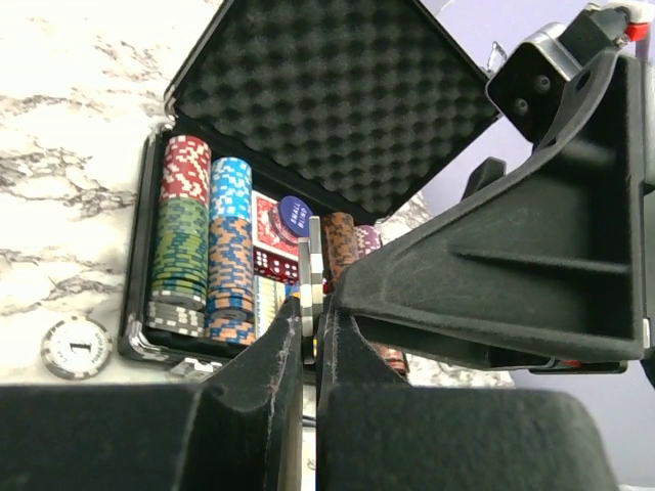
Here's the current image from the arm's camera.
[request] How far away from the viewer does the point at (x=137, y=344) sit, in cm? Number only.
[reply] 28.3
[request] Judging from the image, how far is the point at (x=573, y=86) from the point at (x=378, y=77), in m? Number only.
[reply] 0.292
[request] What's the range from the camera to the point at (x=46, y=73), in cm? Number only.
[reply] 36.8
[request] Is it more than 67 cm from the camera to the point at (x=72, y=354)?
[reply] No.
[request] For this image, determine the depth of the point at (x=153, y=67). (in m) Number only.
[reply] 0.464
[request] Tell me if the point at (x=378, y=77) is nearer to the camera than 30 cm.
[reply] No.
